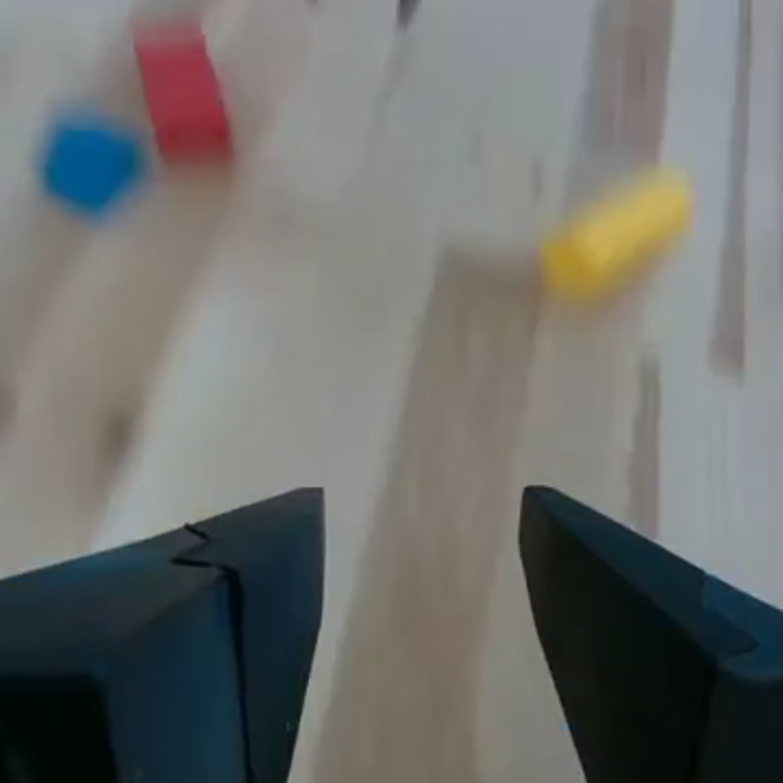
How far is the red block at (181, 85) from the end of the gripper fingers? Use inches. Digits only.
10.3
